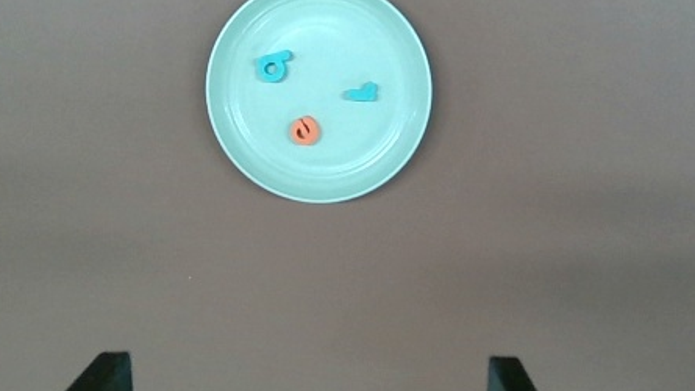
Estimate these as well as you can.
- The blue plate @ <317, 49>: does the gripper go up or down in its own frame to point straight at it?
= up
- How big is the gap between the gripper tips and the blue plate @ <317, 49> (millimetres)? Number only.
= 410
